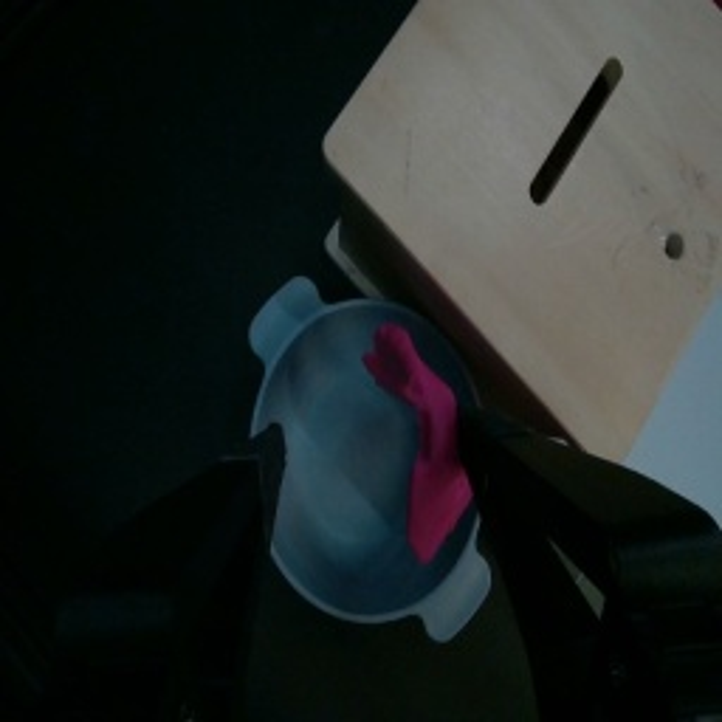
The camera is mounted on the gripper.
Please determine whether point 365,461 is closer to the camera than point 548,430. (yes/no) No.
Find which of point 489,644 and point 681,196 lies farther from the camera. Point 489,644.
Estimate how far point 548,430 lies from point 590,294 in the physical scene. Roughly 46 mm.
distance camera point 274,201 Roughly 280 mm.
Which of the two, point 204,235 or point 590,294, is further from the camera? Point 204,235.
